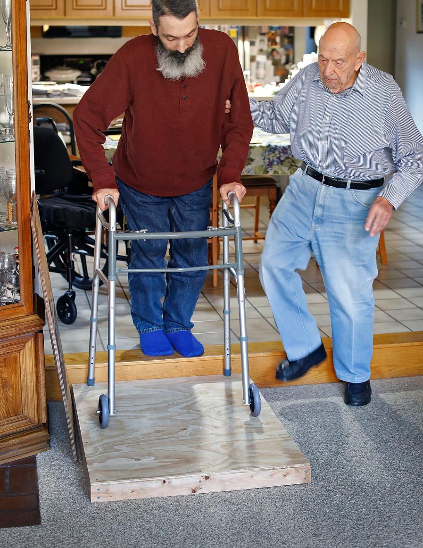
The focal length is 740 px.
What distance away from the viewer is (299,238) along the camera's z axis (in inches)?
118

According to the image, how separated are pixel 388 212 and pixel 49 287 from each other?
49.2 inches

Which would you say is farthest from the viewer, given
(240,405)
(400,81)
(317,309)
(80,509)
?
(400,81)

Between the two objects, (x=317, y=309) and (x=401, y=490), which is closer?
(x=401, y=490)

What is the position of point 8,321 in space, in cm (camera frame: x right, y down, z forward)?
(-72, 17, 261)

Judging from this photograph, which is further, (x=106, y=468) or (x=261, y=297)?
(x=261, y=297)

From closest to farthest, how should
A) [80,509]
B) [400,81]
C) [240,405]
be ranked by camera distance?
[80,509] → [240,405] → [400,81]

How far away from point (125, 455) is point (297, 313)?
100 centimetres

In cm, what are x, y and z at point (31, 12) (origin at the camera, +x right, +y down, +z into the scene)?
(-158, -231, 648)

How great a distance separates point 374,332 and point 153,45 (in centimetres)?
182

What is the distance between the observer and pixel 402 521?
2296mm

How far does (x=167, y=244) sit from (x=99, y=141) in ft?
1.73

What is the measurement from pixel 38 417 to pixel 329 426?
112 cm

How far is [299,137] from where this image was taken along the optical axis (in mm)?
2934

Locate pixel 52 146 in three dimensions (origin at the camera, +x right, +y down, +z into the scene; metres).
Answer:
(-0.86, -0.68, 3.95)

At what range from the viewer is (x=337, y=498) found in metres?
2.42

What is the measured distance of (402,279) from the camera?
4526 millimetres

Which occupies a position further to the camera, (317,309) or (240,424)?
(317,309)

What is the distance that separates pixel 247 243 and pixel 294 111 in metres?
2.59

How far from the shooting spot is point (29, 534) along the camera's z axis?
2.22 metres

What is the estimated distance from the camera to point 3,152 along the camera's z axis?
2596 mm

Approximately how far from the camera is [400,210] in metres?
6.56

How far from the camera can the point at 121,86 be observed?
2656 mm
